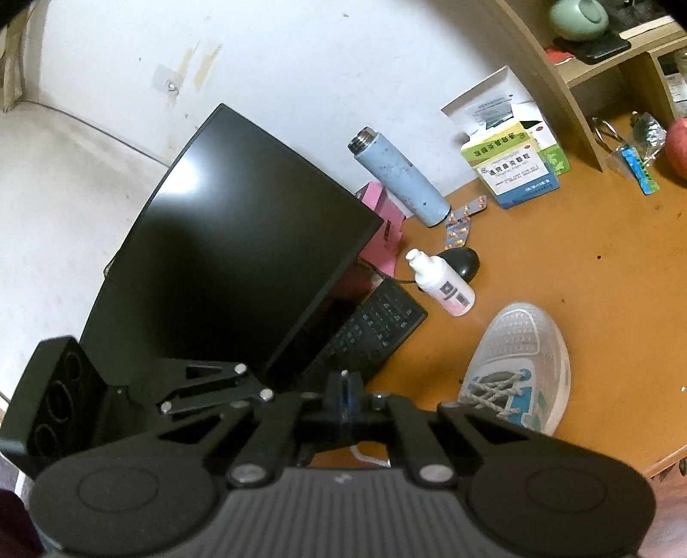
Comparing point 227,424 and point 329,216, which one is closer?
point 227,424

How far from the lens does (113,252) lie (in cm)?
75.9

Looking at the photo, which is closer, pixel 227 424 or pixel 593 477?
pixel 593 477

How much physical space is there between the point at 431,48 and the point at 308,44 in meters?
0.21

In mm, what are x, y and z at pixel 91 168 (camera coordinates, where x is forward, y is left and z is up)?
(726, 812, 432)

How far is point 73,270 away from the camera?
2.229 feet

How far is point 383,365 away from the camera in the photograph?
1.568ft

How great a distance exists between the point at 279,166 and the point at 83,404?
1.334ft

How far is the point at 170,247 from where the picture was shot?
453 mm

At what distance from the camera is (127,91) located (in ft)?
1.83

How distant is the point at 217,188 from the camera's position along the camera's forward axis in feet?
1.44

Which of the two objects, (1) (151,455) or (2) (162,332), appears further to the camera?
(2) (162,332)

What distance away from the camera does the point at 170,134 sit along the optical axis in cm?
67.0

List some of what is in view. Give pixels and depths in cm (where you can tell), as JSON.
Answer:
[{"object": "white mesh sneaker", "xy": [522, 352]}, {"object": "black keyboard", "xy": [365, 339], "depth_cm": 50.9}, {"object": "orange wooden bench", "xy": [601, 275], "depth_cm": 25.7}, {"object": "white plastic bottle", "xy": [442, 286], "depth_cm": 37.4}]

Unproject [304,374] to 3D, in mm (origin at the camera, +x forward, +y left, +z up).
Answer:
(581, 71, -132)

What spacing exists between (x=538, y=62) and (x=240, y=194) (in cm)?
46.0

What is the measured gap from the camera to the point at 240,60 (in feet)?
1.57

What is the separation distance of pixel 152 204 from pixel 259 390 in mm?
421
